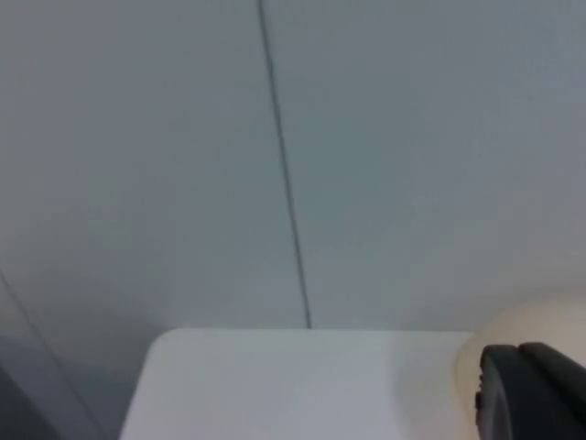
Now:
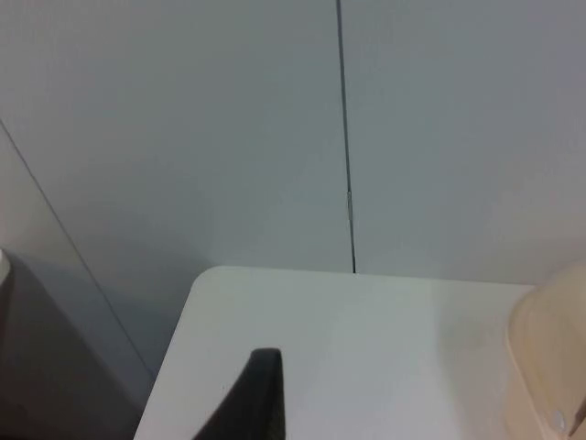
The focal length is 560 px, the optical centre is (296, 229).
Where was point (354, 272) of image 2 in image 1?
[310, 327]
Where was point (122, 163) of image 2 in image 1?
[75, 231]
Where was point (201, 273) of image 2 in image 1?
[157, 336]
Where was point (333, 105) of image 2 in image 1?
[278, 170]
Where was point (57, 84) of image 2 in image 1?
[9, 159]
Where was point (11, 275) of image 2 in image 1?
out of view
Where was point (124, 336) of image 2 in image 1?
[80, 405]
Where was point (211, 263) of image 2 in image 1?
[167, 325]
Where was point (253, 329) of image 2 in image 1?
[210, 389]
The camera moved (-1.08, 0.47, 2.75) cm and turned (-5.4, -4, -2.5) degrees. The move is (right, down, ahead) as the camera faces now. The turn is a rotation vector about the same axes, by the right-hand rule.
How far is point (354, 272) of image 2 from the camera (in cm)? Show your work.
In image 1: (310, 327)
Lens distortion: small
Without the rotation = (310, 327) rotated by (5.4, 4, 2.5) degrees = (346, 275)
Parallax in x = 346 - 354 = -8 px, too small to triangulate
Depth by eye ≈ 74.3 cm
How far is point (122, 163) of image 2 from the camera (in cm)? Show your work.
In image 1: (75, 231)
Lens distortion: small
Without the rotation = (75, 231) rotated by (5.4, 4, 2.5) degrees = (119, 170)
Parallax in y = 170 - 163 = 7 px, too small to triangulate
Depth by eye ≈ 65.4 cm
